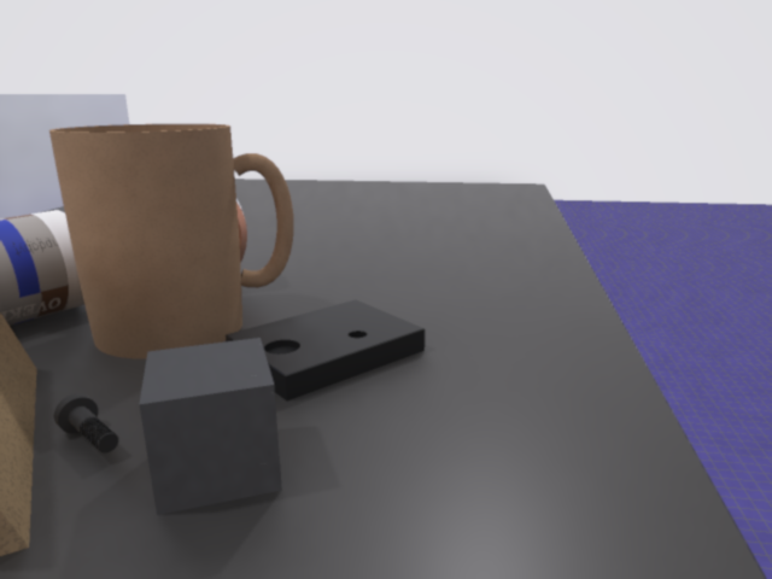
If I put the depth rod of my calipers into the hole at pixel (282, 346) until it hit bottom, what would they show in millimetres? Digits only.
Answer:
4
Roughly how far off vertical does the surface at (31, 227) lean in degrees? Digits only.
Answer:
61
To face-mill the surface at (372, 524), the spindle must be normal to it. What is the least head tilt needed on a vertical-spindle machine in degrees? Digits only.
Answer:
0
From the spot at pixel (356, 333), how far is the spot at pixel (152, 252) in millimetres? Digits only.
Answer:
107
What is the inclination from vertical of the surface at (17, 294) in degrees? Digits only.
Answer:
12
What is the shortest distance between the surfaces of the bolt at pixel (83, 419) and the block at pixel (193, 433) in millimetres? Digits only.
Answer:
14
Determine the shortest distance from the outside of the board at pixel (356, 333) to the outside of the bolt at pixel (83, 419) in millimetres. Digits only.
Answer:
68
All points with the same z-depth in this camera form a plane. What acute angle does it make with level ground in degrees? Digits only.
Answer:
72
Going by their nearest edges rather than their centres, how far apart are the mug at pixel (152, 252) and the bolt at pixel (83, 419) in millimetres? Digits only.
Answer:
60
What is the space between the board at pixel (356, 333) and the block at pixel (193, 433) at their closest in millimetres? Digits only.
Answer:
23
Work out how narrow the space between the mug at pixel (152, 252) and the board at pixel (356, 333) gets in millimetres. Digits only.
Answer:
17
